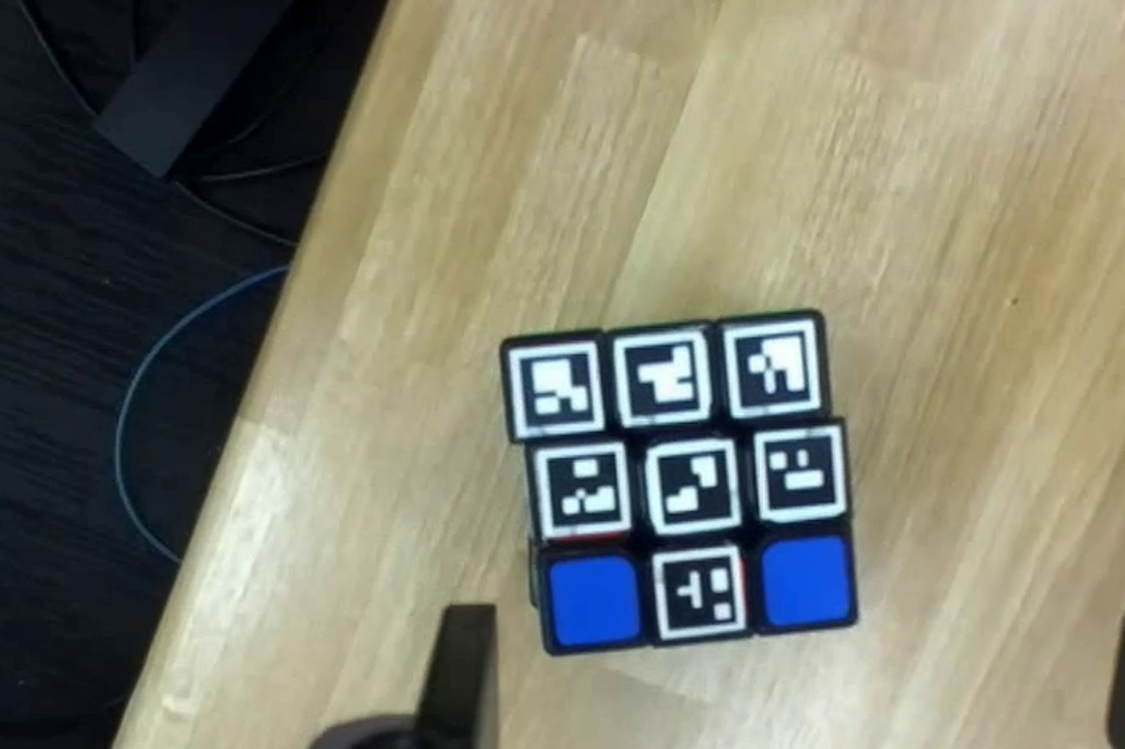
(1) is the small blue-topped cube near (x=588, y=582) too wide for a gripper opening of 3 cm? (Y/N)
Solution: N
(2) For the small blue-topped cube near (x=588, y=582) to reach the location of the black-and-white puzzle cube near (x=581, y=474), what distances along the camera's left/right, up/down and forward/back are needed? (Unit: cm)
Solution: 0.1 cm to the left, then 1.9 cm up, then 0.1 cm back
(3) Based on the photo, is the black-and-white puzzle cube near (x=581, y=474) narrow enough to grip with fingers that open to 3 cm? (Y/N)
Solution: Y
